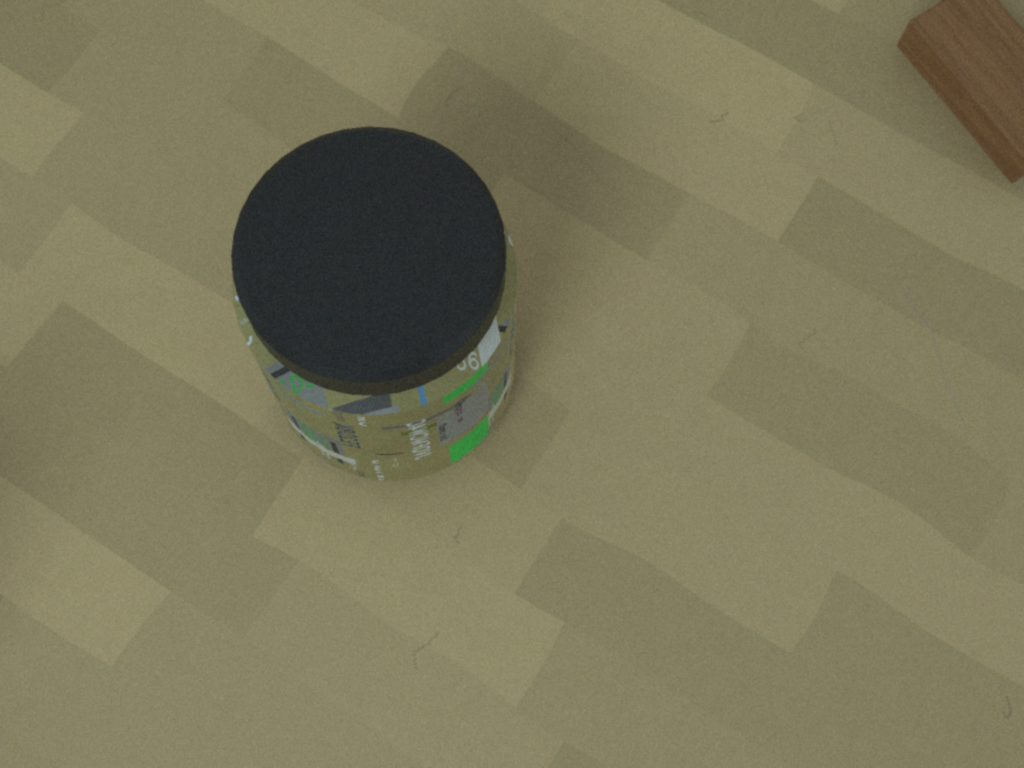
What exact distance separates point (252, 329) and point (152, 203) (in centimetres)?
11.7

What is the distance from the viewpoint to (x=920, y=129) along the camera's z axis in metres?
0.475

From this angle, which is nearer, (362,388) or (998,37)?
(362,388)

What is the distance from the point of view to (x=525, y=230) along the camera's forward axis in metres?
0.464

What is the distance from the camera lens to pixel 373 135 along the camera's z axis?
0.365 metres

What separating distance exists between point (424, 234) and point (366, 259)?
0.015 m

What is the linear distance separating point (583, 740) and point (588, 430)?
91 millimetres

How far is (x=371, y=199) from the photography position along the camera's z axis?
36.0 centimetres

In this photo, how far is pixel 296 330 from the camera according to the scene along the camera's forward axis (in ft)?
1.149

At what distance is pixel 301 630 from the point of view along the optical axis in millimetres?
428

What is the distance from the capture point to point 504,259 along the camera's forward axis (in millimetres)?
358

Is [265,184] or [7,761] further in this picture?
[7,761]

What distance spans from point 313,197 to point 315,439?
3.13 inches

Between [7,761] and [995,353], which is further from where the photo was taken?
[995,353]

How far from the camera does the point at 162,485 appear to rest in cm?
44.0

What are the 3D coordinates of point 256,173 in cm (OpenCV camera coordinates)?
(-8.1, -6.7, 46.9)

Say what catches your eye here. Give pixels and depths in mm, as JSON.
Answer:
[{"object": "jar", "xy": [378, 300], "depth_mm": 352}]

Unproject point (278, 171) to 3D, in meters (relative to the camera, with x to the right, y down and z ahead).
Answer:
(-0.057, -0.052, 0.362)
